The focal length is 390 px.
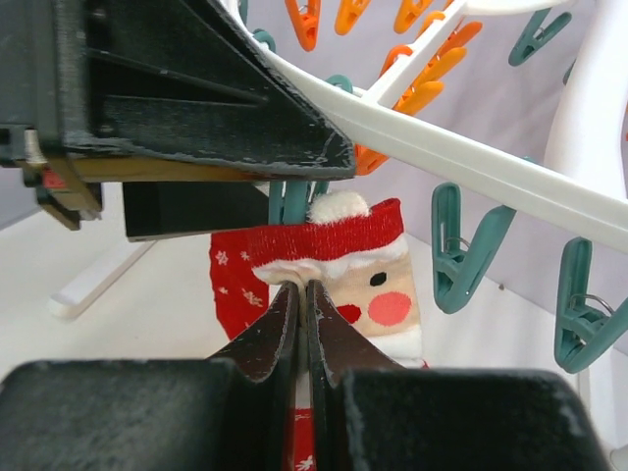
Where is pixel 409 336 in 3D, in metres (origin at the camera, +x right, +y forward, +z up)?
(0.041, 0.166, -0.042)

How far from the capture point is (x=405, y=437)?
3.0 centimetres

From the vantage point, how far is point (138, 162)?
102 mm

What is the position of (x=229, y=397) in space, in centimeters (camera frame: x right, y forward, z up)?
(-0.7, 3.2, -1.3)

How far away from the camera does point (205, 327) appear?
18.52 inches

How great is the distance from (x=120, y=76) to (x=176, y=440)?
9.8 cm

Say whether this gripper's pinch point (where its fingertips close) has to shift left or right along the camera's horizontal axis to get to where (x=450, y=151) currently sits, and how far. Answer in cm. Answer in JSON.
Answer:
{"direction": "right", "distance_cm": 5.4}

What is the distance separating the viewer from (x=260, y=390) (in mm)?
41

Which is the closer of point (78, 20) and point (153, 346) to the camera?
point (78, 20)

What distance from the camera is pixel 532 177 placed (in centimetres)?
13.5

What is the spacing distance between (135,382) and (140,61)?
9.4 cm

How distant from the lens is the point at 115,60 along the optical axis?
97mm

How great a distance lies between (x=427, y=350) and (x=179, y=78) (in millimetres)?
472

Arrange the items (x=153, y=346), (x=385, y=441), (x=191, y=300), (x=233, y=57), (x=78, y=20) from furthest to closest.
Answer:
(x=191, y=300) → (x=153, y=346) → (x=233, y=57) → (x=78, y=20) → (x=385, y=441)

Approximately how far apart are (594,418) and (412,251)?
1.009 feet

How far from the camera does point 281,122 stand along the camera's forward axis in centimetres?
12.0

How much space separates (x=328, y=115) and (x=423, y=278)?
479 mm

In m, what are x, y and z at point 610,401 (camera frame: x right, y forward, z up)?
(0.369, 0.473, -0.203)

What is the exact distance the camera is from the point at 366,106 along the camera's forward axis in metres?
0.139

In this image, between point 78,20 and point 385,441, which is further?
point 78,20

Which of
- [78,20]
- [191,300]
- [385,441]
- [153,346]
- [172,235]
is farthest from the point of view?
[191,300]

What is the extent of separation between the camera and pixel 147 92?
10.3 centimetres

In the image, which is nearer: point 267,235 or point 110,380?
point 110,380

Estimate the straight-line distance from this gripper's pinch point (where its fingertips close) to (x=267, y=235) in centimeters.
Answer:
2.6

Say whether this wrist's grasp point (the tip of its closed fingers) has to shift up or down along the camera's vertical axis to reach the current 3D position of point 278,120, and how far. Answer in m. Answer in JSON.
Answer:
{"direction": "up", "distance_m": 0.057}

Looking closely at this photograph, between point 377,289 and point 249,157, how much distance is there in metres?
0.080

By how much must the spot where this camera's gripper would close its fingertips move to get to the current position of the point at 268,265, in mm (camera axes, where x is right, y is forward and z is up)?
(-14, 5, 9)
